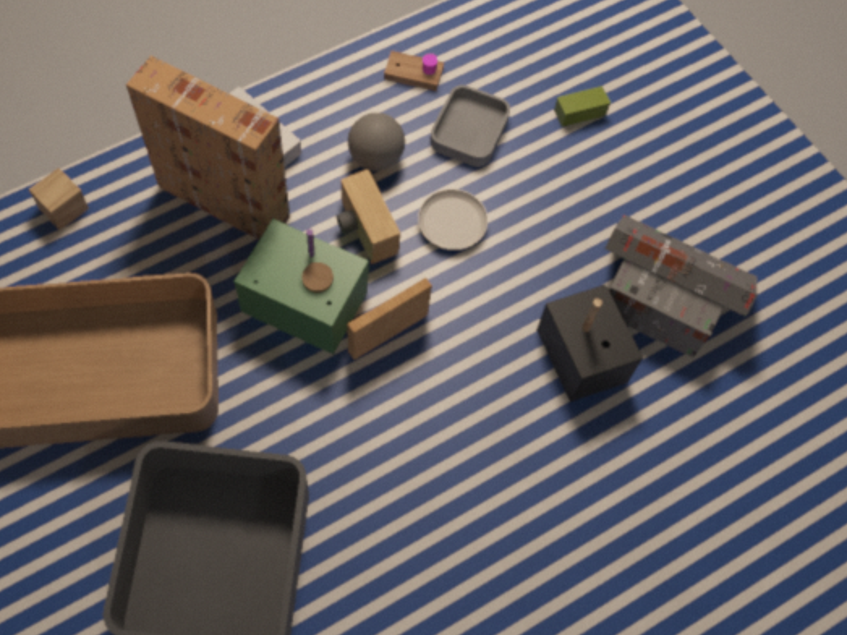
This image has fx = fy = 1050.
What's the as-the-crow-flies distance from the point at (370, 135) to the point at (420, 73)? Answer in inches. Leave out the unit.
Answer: 5.8
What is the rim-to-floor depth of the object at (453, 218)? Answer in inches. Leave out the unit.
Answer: 0.4
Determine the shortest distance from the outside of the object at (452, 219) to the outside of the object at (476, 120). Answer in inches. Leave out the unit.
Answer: 1.7
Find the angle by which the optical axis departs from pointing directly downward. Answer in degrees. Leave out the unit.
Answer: 25
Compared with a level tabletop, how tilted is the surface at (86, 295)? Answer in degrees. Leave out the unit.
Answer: 90
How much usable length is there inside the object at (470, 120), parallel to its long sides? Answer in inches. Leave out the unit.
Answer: 3.3
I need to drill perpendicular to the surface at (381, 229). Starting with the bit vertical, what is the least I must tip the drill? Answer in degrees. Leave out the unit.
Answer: 1
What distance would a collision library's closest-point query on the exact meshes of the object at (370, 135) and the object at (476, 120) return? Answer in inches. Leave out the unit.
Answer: 1.4
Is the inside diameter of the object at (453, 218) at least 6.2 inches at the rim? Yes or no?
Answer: no
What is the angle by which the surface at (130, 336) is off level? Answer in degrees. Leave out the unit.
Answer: 0
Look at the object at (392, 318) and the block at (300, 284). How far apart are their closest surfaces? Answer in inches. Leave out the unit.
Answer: 0.5
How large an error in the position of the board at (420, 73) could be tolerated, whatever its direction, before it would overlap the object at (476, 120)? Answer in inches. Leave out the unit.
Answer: 0.8
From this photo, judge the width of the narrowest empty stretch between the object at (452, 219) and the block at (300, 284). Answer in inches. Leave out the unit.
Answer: 3.5
